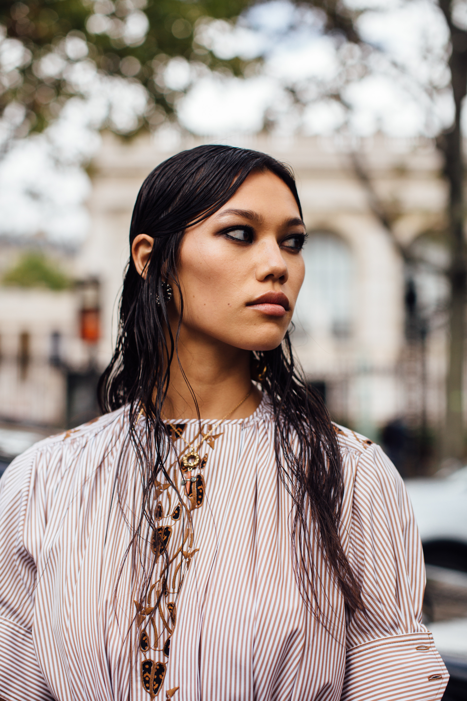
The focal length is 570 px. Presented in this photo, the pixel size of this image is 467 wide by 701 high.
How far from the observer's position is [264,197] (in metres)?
1.25

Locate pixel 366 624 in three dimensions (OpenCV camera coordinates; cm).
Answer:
(28, 58, 121)

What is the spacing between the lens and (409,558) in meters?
1.24

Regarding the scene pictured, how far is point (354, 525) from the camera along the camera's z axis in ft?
4.09

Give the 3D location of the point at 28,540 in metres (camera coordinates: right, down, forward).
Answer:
(-0.47, 0.43, 1.31)

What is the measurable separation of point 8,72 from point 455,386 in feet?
24.4

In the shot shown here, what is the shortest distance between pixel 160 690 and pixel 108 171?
2165 cm

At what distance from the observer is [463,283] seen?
27.0ft

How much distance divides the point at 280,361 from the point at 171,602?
0.63 meters

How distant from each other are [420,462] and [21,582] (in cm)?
1144

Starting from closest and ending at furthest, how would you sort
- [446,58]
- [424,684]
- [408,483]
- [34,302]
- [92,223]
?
[424,684], [408,483], [446,58], [92,223], [34,302]

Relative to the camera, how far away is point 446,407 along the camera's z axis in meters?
8.59

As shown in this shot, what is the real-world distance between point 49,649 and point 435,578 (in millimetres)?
4312

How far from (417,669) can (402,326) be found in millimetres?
21450

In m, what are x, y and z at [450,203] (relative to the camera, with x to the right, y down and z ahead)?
(3.03, -2.05, 8.00)

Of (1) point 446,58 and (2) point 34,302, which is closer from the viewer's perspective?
(1) point 446,58

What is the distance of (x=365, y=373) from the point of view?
43.2ft

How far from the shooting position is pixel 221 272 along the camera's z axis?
3.99 feet

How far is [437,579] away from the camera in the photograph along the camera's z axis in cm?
479

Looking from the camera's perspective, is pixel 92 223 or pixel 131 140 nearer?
pixel 131 140

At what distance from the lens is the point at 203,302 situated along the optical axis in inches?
49.3

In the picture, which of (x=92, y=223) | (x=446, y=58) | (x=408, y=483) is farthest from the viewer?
(x=92, y=223)

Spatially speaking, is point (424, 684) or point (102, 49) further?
point (102, 49)
